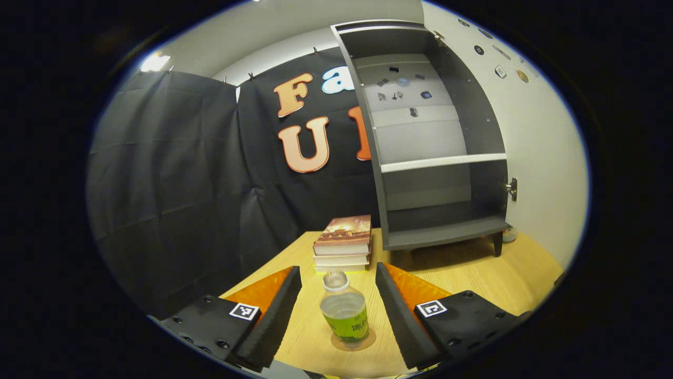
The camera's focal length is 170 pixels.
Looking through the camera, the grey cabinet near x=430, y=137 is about 54 centimetres away.
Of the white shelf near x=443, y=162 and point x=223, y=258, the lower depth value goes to the white shelf near x=443, y=162.
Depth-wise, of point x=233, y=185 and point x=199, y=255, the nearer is point x=199, y=255.
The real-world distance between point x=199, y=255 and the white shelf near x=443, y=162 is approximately 100 centimetres.
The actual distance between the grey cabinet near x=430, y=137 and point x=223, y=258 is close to 113 centimetres.
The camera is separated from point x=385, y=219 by 38 centimetres.
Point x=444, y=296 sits 7 centimetres from the camera.
